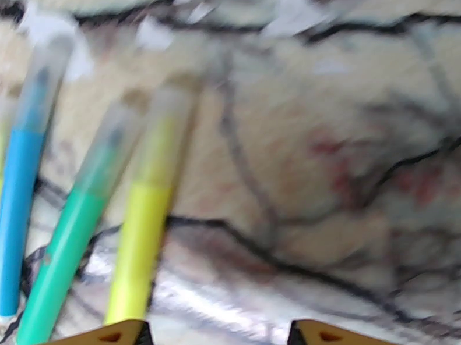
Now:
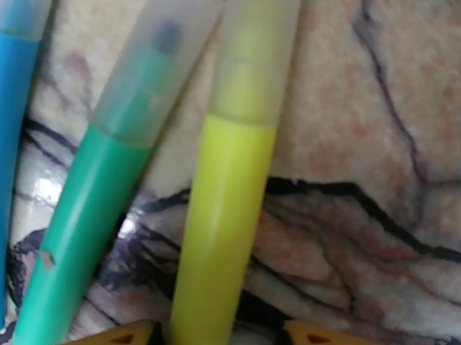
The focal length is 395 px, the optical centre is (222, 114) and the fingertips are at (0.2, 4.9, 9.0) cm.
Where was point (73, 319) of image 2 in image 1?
[61, 307]
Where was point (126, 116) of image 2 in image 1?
[93, 180]
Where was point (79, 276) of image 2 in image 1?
[65, 278]
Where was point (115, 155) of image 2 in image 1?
[87, 203]
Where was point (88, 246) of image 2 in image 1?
[71, 259]
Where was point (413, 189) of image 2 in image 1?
[265, 225]
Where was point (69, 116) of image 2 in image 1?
[61, 178]
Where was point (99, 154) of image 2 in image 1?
[77, 200]
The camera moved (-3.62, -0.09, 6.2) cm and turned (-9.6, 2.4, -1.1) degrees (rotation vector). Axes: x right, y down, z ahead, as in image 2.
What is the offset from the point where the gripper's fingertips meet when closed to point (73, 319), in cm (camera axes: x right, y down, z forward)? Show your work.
In image 1: (61, 307)
Lens distortion: too large to triangulate
Depth by eye ≈ 9.2 cm
Right of the camera ≈ -4.1 cm
Down from the camera ≈ 5.7 cm
Offset = (right, down, depth) - fingertips = (-4.1, 5.7, 9.2) - (0.2, 4.9, 9.0) = (-4.3, 0.8, 0.2) cm
Would the fingertips close on that exact spot? maybe
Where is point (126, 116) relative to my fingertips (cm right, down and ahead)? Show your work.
In image 1: (93, 180)
Lens distortion: too large to triangulate
Depth by eye ≈ 8.3 cm
Right of the camera = (x - centre x) · depth / focal length = (126 - 222) · 8.3 / 395 = -2.0 cm
Down from the camera = (y - centre y) · depth / focal length = (116 - 114) · 8.3 / 395 = 0.0 cm
Offset = (right, down, depth) - fingertips = (-2.0, 0.0, 8.3) - (0.2, 4.9, 9.0) = (-2.2, -4.9, -0.7) cm
Would the fingertips close on that exact spot? no
